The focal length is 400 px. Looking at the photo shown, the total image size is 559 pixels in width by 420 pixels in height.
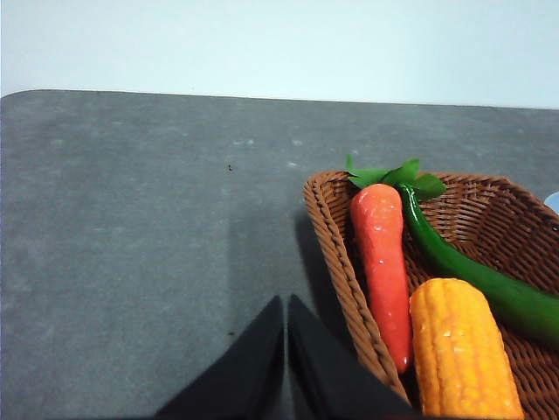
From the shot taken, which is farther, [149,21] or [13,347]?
[149,21]

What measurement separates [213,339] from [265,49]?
0.553 meters

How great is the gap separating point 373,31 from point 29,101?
57.1 centimetres

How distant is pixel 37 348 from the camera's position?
248 millimetres

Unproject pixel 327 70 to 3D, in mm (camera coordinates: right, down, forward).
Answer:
(66, -252, 723)

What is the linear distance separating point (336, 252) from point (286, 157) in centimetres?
29.4

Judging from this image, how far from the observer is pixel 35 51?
2.076 ft

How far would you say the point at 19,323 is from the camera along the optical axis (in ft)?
0.862

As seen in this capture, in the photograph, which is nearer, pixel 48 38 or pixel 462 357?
pixel 462 357

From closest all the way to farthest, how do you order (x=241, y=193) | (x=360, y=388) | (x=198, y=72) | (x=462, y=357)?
(x=360, y=388) < (x=462, y=357) < (x=241, y=193) < (x=198, y=72)

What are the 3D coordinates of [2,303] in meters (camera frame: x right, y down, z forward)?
(-0.200, 0.065, 0.275)

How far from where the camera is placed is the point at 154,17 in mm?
632

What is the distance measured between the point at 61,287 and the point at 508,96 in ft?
2.784

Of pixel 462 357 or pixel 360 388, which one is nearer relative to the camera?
pixel 360 388

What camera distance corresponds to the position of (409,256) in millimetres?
340

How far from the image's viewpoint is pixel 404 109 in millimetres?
745

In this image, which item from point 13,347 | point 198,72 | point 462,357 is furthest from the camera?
point 198,72

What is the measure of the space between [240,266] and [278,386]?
230 mm

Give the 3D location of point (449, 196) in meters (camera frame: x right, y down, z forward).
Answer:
(0.143, -0.012, 0.359)

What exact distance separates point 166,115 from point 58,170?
0.214 m

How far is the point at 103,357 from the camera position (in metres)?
0.247

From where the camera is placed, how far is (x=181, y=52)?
66.7 centimetres

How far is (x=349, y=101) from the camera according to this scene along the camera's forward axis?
764 mm
